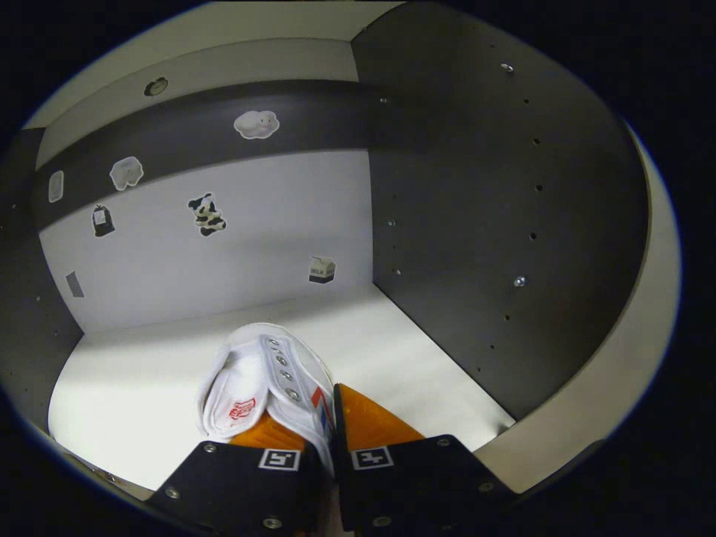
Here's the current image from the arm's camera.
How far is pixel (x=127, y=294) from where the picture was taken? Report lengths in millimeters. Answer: approx. 213 millimeters
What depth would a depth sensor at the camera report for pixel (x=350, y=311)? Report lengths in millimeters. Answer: approx. 314 millimeters
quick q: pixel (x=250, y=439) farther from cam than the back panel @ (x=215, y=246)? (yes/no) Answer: no
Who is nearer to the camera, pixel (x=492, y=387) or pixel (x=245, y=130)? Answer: pixel (x=492, y=387)
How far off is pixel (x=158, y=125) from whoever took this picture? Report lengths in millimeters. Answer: approx. 151 millimeters
